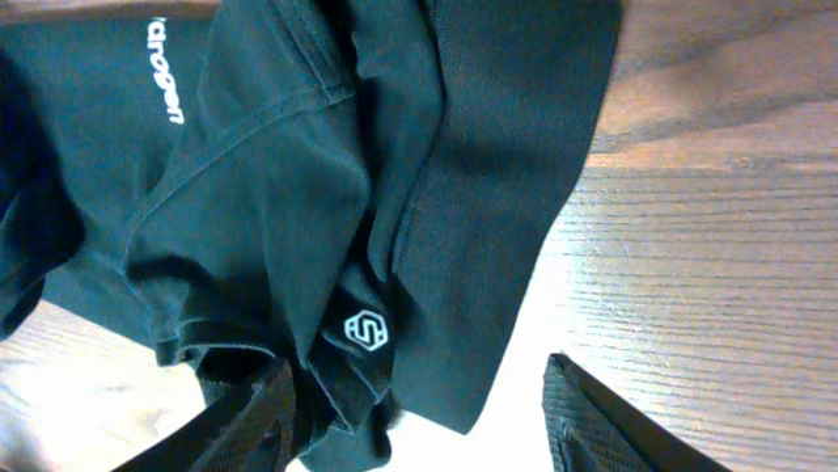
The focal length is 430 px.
From the spot where the gripper fingertips meet, where is the small white logo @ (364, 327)? I want three numbers in cm, along the camera axes x right, y up, z backward.
-2.1, -0.5, -8.8
